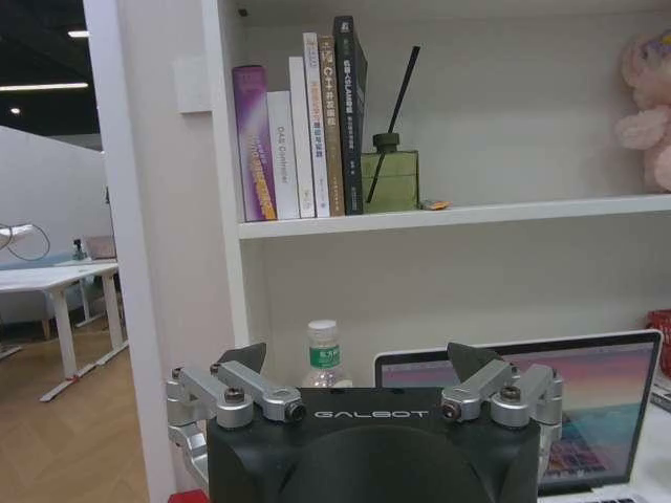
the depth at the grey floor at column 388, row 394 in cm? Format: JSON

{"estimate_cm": null}

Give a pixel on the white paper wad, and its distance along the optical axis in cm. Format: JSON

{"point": null, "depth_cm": null}

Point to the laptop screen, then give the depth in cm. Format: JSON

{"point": [598, 402], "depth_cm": 43.7}

